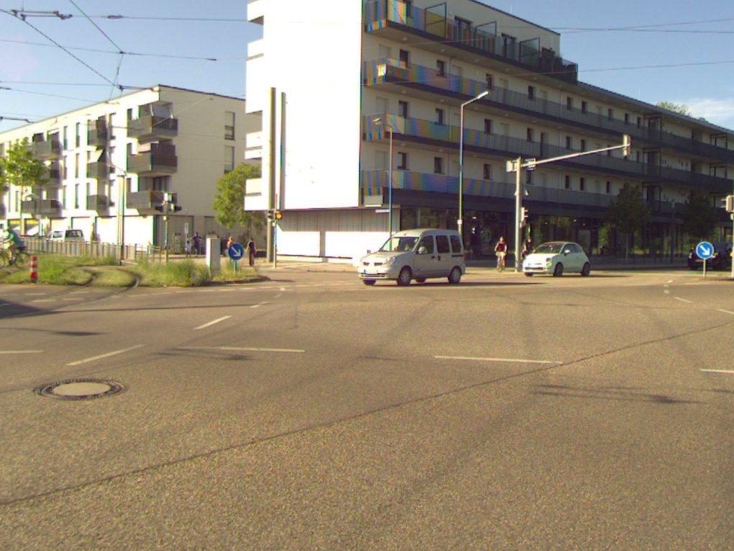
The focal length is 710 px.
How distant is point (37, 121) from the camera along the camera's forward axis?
74.8 metres

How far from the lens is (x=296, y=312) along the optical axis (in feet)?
37.1

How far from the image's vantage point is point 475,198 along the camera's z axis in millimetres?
44047

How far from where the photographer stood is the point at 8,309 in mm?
13696

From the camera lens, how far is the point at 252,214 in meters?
52.5

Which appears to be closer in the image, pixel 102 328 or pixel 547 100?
pixel 102 328

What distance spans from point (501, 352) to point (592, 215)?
161ft

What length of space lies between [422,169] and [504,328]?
108ft

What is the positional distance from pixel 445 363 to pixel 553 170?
48.2 m

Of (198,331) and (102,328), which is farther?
(102,328)

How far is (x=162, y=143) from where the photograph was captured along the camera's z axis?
5672cm

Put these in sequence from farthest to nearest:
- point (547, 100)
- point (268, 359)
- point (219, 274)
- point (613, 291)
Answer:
point (547, 100) → point (219, 274) → point (613, 291) → point (268, 359)

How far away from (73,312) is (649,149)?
211 ft

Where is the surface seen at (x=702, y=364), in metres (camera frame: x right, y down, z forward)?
(3.80, 0.95, 8.17)

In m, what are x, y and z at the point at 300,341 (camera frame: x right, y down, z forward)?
(-0.82, 0.78, 8.68)

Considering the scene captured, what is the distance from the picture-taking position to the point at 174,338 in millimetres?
8675

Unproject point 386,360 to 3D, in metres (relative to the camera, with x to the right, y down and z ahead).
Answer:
(0.21, 0.88, 7.77)

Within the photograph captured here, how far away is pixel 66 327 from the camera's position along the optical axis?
10.4m

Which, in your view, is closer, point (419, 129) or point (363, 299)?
point (363, 299)

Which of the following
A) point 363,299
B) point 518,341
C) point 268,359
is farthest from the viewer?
point 363,299

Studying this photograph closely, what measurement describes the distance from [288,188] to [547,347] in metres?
35.2

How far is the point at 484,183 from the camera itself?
1861 inches

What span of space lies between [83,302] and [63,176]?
60951mm
